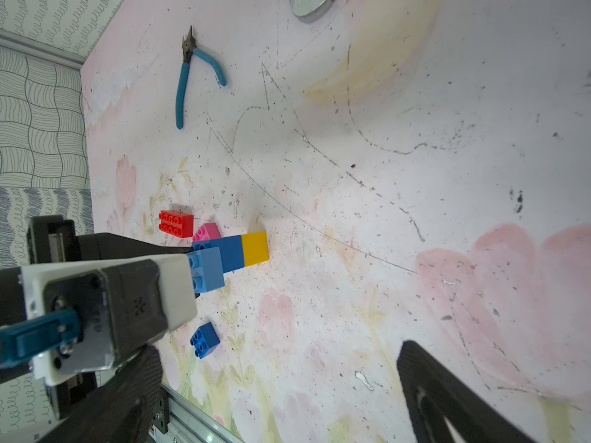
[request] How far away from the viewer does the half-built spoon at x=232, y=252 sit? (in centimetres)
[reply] 24.3
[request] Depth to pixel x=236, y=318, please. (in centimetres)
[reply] 32.4
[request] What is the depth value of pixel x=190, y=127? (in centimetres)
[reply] 35.7
